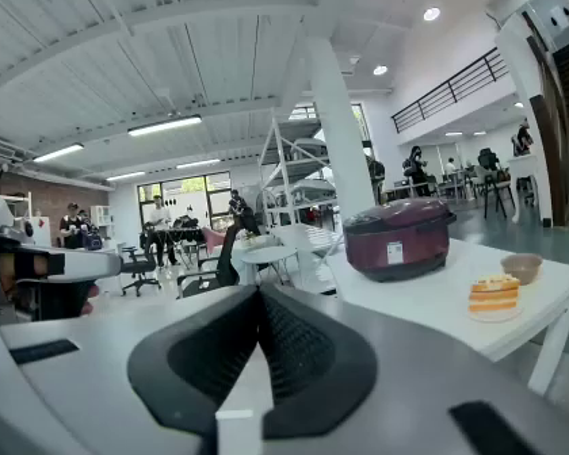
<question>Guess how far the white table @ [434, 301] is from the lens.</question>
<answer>I'd say 0.47 meters.</answer>
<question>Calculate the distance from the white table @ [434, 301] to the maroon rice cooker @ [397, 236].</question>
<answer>Close to 0.20 meters.</answer>
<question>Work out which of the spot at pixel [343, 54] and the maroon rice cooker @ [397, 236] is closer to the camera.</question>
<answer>The closer one is the maroon rice cooker @ [397, 236].</answer>
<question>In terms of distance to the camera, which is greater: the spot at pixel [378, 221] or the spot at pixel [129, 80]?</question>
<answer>The spot at pixel [129, 80].</answer>
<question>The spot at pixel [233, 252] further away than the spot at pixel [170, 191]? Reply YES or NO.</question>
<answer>NO</answer>
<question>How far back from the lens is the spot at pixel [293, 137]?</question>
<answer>It's roughly 2.37 meters from the lens.</answer>
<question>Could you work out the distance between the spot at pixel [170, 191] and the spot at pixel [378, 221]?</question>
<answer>5.98 meters or so.</answer>
